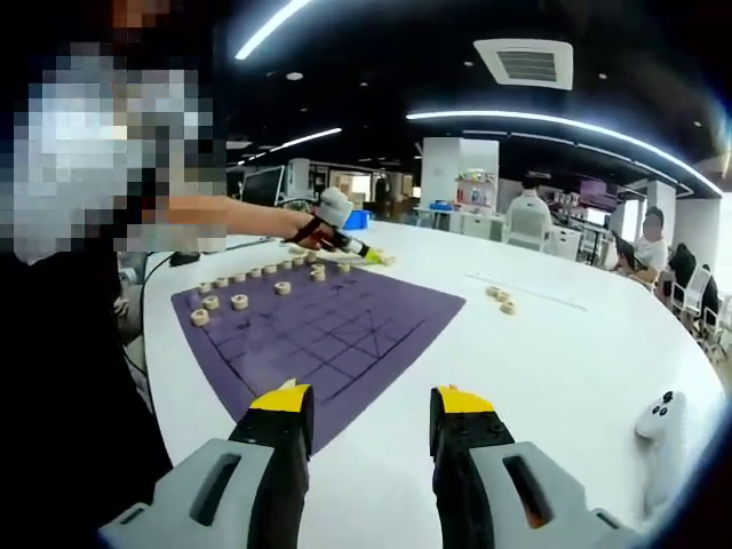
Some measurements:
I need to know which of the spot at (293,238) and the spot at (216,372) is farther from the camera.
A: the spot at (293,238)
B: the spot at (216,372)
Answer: A
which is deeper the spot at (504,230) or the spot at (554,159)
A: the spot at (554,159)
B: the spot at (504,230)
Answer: A
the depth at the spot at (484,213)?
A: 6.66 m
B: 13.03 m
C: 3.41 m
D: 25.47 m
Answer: C
